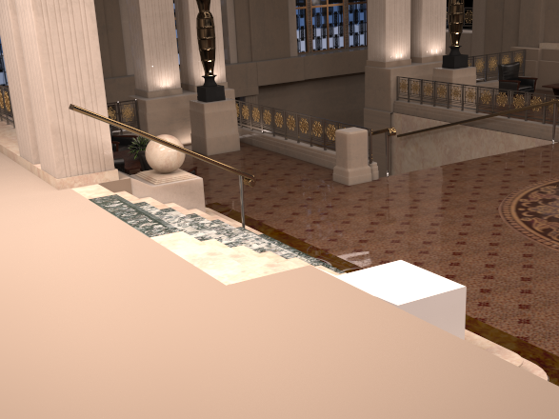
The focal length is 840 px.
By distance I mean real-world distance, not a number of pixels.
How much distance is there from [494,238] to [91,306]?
5806 mm

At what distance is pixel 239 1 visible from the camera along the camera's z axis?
24892mm

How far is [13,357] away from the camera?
5302 mm

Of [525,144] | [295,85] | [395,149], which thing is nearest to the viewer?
[525,144]

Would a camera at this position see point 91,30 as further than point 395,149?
No

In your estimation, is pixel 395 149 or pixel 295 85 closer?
pixel 395 149

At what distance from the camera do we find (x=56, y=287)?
258 inches

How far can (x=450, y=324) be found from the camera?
21.6 ft

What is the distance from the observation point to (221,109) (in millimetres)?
15999

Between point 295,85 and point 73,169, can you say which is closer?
point 73,169

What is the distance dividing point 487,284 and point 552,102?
7374 millimetres

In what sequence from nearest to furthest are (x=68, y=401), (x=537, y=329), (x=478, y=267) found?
(x=68, y=401) → (x=537, y=329) → (x=478, y=267)

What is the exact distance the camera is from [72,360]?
17.1ft

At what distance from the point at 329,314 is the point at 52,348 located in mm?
1868

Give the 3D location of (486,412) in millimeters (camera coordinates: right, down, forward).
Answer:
(1088, 1067, 4345)

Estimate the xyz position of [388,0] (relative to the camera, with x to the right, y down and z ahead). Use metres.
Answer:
(2.40, -4.58, 19.32)

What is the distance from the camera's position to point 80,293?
6.38m

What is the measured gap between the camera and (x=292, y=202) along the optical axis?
12436 millimetres

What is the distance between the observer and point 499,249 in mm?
9887

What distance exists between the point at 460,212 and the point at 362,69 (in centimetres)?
1630

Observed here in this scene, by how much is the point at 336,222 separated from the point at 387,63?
9147 mm

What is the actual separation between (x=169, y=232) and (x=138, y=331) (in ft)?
7.59

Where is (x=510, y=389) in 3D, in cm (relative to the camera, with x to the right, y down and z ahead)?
(128, 99, 459)
